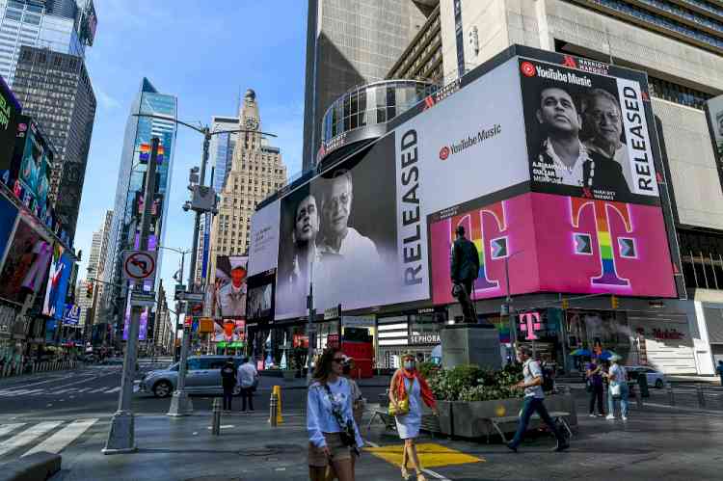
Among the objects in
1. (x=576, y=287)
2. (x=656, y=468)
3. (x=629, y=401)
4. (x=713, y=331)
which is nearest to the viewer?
(x=656, y=468)

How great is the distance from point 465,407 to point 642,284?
38.6 m

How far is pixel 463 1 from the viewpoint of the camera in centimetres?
6762

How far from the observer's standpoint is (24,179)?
57.1 m

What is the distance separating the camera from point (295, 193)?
76.8m

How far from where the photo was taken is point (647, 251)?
141 feet

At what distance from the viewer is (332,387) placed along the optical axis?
17.2ft

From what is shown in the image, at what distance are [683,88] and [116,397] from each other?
80.6 m

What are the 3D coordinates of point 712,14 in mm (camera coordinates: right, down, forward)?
(56912, -36536, 76062)

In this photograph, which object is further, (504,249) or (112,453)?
(504,249)

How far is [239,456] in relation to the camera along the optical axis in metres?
9.48

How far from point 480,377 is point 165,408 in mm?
13510

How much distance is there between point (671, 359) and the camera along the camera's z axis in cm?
4466

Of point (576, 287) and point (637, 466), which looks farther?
point (576, 287)

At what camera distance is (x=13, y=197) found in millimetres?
48312

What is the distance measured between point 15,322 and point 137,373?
3102 cm

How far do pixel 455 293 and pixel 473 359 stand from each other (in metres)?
2.24

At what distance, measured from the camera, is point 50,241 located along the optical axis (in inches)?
2494

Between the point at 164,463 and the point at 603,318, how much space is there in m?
43.5

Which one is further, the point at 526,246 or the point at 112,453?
the point at 526,246

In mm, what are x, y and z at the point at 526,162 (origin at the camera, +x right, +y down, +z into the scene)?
(14500, -6848, 41188)

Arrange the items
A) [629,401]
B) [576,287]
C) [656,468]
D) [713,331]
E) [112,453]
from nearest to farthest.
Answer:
[656,468]
[112,453]
[629,401]
[576,287]
[713,331]

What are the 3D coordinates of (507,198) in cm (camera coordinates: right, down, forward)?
(1307, -380, 4203)
